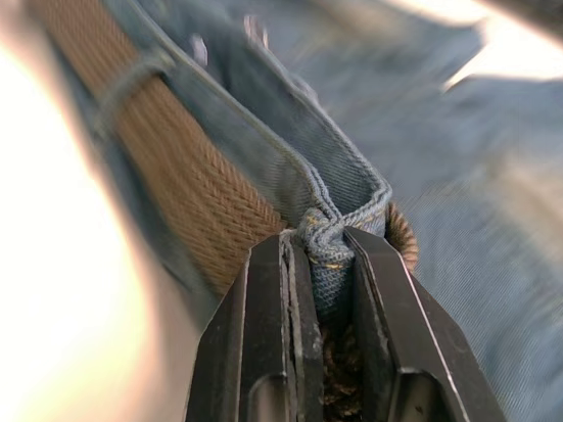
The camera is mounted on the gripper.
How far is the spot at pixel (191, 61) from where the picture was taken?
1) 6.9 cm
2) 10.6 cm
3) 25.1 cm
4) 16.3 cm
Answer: 4
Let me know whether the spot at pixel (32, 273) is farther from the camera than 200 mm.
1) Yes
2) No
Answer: 2
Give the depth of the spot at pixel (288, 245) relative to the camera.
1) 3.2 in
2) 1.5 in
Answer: 1
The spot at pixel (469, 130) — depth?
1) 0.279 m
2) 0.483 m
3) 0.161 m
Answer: 1
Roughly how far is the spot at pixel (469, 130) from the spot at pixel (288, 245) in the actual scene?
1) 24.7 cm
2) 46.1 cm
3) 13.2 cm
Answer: 1
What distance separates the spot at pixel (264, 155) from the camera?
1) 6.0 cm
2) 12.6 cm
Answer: 2
